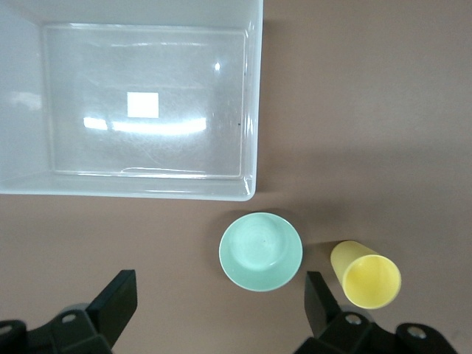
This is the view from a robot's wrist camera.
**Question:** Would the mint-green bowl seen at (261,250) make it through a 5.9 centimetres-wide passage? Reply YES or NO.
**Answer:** NO

